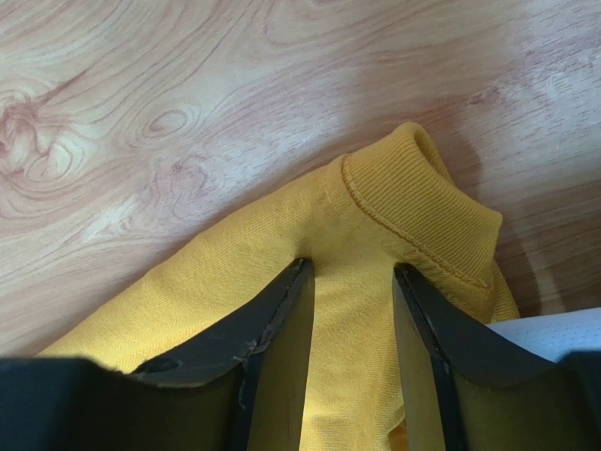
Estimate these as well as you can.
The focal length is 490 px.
Quick one: depth of point (589, 43)?
Answer: 10.4cm
Point (315, 296): less than 30cm from camera?
Answer: Yep
Next, the distance between point (277, 300) and point (427, 376).
Answer: 4.5cm
Can you estimate how far point (315, 296) is from point (443, 285)?
Answer: 4.0cm
